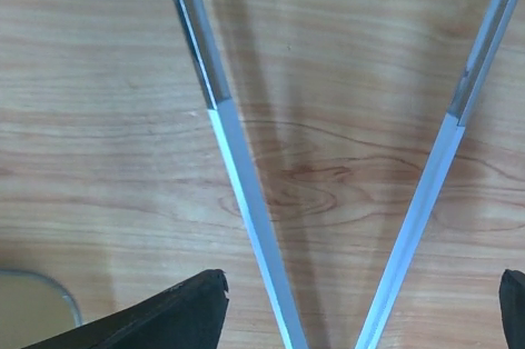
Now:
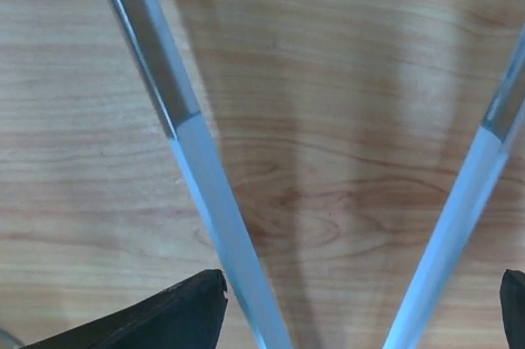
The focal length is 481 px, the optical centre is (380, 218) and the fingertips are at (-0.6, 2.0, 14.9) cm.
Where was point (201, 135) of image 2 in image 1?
[232, 119]
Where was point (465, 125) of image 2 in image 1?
[435, 114]
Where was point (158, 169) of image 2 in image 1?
[194, 145]
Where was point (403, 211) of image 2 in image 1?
[387, 185]
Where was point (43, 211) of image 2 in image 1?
[99, 179]
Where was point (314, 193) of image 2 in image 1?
[316, 167]
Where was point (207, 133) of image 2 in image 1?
[236, 118]
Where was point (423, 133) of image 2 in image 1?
[403, 120]
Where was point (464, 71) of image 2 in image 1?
[434, 72]
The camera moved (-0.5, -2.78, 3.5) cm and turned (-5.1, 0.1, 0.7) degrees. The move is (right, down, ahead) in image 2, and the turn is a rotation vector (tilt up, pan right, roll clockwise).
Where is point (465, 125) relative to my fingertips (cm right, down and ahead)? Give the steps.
In image 1: (435, 114)
Lens distortion: small
Corrected for the turn = (435, 114) rotated by (5.1, -0.1, -0.7) degrees = (434, 68)
Disparity in y = 68 - 125 = -57 px
Pixels from centre = 68 - 218 = -150 px
Depth = (focal length · move down - pixels from centre · move ahead) / disparity = (481 · (-2.78) - (-150) · 3.5) / (-57) = (-1337.18 - (-525)) / (-57) = -812.18 / (-57) = 14.2 cm
Right of the camera = (x - centre x) · depth / focal length = (465 - 380) · 14.2 / 481 = 2.5 cm
Down from the camera = (y - centre y) · depth / focal length = (125 - 218) · 14.2 / 481 = -2.7 cm
From the fingertips = (right, down, depth) - fingertips = (2.5, -2.7, 14.2) - (-0.6, 2.0, 14.9) = (3.1, -4.7, -0.7) cm
Between the fingers? no
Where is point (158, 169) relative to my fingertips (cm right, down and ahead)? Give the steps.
In image 1: (194, 145)
Lens distortion: small
Corrected for the turn = (194, 145) rotated by (5.1, -0.1, -0.7) degrees = (189, 103)
Disparity in y = 103 - 169 = -66 px
Pixels from centre = 103 - 218 = -115 px
Depth = (focal length · move down - pixels from centre · move ahead) / disparity = (481 · (-2.78) - (-115) · 3.5) / (-66) = (-1337.18 - (-402.5)) / (-66) = -934.68 / (-66) = 14.2 cm
Right of the camera = (x - centre x) · depth / focal length = (158 - 380) · 14.2 / 481 = -6.6 cm
Down from the camera = (y - centre y) · depth / focal length = (169 - 218) · 14.2 / 481 = -1.4 cm
From the fingertips = (right, down, depth) - fingertips = (-6.6, -1.4, 14.2) - (-0.6, 2.0, 14.9) = (-6.0, -3.4, -0.7) cm
Between the fingers? no
